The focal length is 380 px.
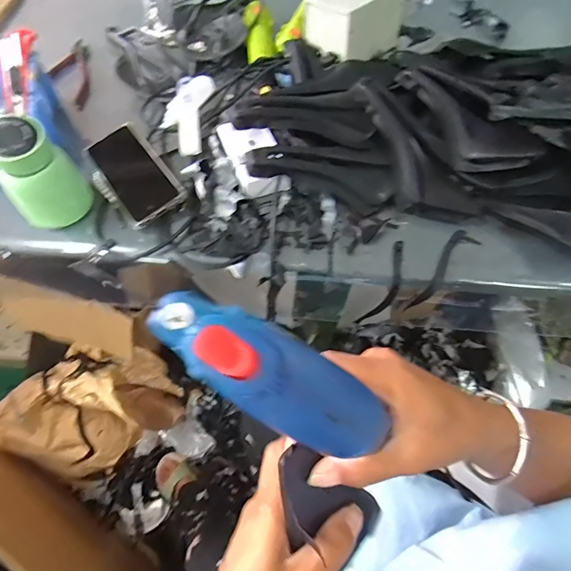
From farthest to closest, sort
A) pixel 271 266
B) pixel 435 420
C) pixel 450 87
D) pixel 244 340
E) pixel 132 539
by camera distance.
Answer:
pixel 132 539, pixel 450 87, pixel 271 266, pixel 435 420, pixel 244 340

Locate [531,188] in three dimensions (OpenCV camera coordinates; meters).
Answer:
(0.330, -0.130, 0.515)

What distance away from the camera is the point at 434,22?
76.9 cm

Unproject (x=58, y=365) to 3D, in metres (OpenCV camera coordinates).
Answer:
(-0.549, 0.195, 0.931)

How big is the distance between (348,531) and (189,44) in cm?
73.3

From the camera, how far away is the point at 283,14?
923 mm

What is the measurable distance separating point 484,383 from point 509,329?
0.170 meters

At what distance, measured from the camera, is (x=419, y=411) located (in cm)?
21.3

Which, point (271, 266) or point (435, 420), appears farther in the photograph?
point (271, 266)

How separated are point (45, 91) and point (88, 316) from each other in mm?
728

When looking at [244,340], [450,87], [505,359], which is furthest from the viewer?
[505,359]

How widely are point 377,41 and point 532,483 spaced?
68.5 cm

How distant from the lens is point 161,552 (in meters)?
1.007

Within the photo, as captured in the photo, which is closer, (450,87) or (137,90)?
(450,87)

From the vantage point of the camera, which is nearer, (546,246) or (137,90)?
(546,246)

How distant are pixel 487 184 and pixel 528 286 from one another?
0.484ft

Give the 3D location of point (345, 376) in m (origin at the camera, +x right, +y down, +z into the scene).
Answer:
(0.028, 0.043, 0.182)

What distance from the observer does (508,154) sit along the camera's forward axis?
0.503 meters

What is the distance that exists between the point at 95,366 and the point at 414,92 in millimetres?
866

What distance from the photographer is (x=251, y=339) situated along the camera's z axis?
14.7cm

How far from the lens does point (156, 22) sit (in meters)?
0.673

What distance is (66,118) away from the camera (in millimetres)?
617

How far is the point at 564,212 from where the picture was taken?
501 millimetres
